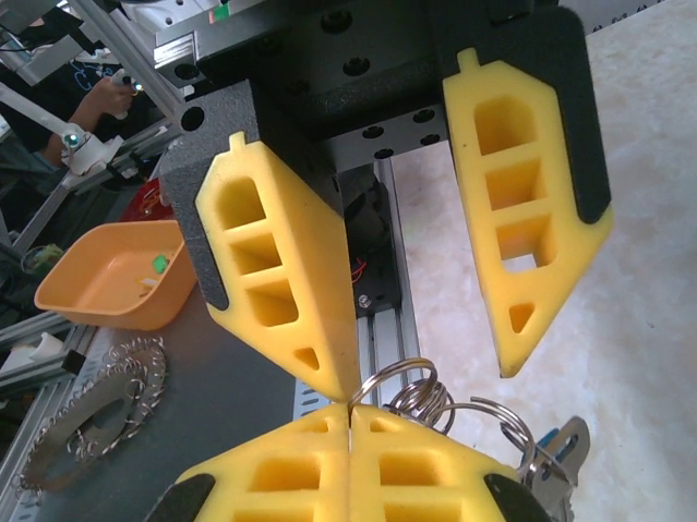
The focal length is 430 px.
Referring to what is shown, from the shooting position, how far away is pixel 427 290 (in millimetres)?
423

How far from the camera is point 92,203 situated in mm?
2503

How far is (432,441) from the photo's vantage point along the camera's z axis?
72 millimetres

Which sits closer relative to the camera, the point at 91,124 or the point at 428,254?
the point at 428,254

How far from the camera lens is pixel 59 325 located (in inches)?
27.58

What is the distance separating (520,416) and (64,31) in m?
0.895

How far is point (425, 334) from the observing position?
393 millimetres

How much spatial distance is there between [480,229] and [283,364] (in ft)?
0.175

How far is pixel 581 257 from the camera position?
83 millimetres

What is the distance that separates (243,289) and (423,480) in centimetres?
5.5

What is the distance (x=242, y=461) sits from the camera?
67 mm

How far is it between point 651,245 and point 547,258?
1.081 feet

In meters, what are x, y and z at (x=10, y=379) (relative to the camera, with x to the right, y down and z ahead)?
(-0.508, 0.179, 0.636)

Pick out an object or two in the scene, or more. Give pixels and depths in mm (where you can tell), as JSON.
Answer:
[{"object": "toothed metal disc", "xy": [93, 417], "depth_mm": 517}, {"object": "keyring", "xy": [427, 380]}, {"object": "orange bin", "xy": [104, 288], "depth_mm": 702}]

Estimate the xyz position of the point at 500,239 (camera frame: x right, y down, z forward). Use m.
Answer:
(0.032, -0.005, 0.090)

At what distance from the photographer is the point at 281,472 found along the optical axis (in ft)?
0.234

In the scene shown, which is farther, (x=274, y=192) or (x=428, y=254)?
(x=428, y=254)

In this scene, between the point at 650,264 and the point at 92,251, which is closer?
the point at 650,264
